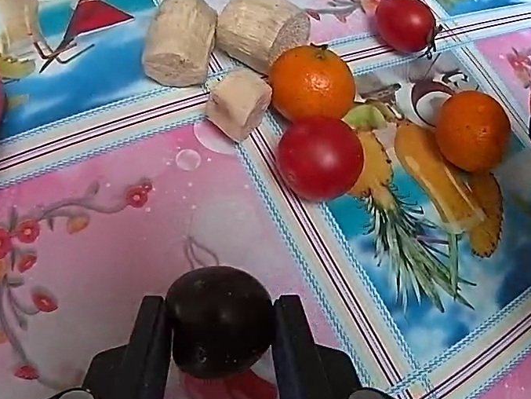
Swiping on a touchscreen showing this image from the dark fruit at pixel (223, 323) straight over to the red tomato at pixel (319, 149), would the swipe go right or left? right
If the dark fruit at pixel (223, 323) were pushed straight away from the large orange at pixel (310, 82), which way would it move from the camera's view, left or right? left
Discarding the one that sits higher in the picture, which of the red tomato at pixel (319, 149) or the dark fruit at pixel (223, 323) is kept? the dark fruit
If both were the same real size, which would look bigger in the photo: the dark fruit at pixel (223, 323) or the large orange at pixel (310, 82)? the dark fruit
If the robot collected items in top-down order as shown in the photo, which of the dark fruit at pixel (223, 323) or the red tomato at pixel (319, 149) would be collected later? the dark fruit
